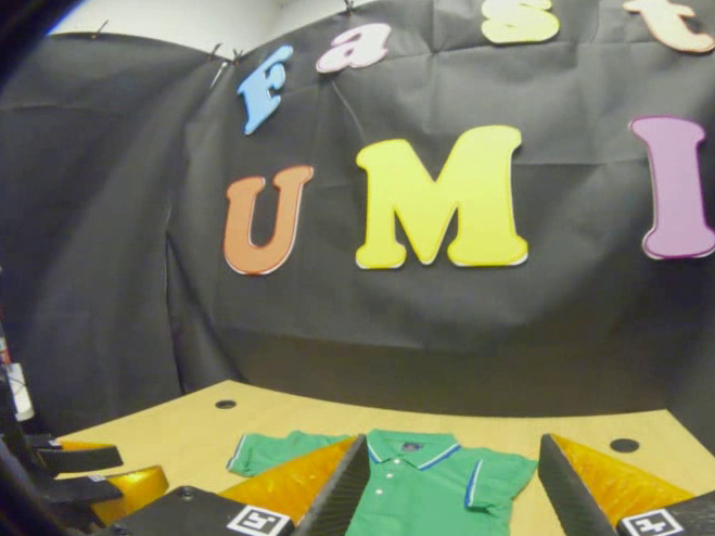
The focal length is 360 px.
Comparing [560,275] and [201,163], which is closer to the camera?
[560,275]

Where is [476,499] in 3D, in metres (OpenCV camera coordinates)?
(0.128, 0.341, 0.336)

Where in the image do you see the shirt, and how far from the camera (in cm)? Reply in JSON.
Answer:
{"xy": [424, 528], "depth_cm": 30.6}

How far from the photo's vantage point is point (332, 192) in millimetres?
798

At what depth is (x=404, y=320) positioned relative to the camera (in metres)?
0.669

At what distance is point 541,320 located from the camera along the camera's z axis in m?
0.537

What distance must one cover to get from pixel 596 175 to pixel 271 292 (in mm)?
760

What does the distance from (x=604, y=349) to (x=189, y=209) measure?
118.2 cm

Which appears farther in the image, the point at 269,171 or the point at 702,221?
the point at 269,171

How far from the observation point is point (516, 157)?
0.587 m

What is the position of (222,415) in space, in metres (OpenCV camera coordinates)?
(-0.335, 0.360, 0.691)

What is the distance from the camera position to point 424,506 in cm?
35.4

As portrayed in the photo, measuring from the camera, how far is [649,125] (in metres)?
0.418

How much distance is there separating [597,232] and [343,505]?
23.36 inches

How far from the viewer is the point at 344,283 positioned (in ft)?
2.446

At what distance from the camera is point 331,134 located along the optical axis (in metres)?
0.834

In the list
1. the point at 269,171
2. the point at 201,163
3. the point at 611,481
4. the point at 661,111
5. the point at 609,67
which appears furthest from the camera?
the point at 201,163

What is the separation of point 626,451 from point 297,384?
0.733 m
